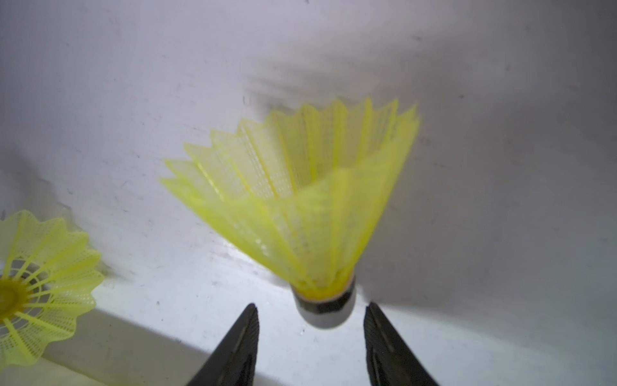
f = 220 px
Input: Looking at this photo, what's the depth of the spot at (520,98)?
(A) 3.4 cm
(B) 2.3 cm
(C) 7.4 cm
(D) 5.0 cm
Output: (C)
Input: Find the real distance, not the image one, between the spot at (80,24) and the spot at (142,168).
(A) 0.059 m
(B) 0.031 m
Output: (A)
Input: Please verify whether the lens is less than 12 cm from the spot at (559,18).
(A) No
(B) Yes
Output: (B)
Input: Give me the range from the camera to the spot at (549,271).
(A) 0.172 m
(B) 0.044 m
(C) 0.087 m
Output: (C)
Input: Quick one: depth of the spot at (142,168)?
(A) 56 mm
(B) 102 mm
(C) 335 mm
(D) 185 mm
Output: (B)
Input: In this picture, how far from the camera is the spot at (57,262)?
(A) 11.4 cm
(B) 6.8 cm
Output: (A)
